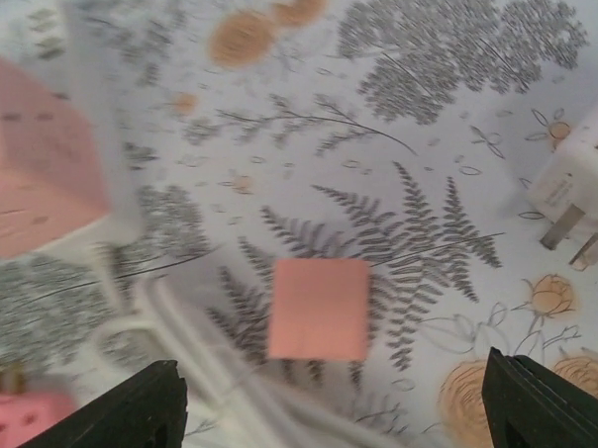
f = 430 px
[request] So how far away from us is the spot at pixel (171,378) in this picture? Roughly is fine.
[reply] 9 cm
[request] Estimate the distance from the camera to the spot at pixel (291,327). Roughly is fine.
[reply] 18 cm
[request] Compared with the spot at pixel (157,238), is the spot at pixel (501,255) closer to the camera? (yes/no)
[reply] yes
[request] Depth of the spot at pixel (218,99) from the viewer? Roughly is fine.
[reply] 25 cm
